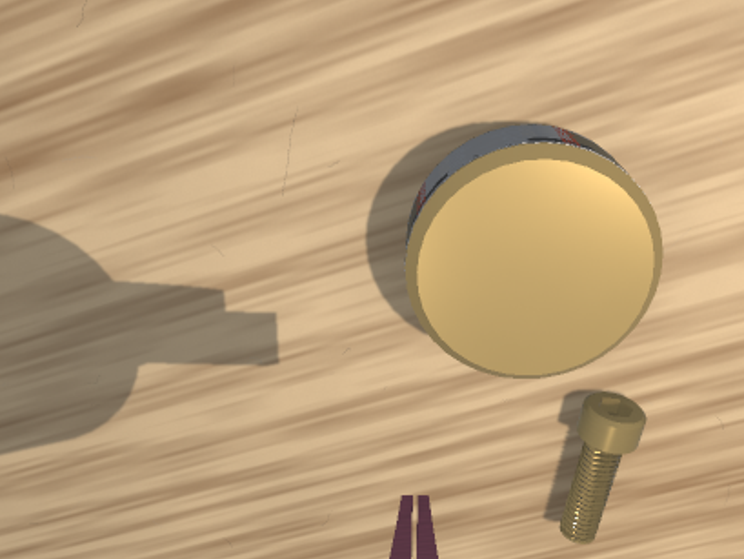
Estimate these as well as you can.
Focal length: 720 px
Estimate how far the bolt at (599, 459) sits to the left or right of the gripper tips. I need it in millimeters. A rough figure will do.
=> right 73 mm
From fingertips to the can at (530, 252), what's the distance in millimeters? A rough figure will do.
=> 106 mm
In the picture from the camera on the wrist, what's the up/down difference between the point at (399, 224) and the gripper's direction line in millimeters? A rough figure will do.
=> up 24 mm
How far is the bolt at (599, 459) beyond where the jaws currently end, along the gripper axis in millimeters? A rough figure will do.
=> 116 mm
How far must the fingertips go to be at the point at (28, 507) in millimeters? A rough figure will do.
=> 251 mm
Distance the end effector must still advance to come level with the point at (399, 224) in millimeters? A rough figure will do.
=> 131 mm
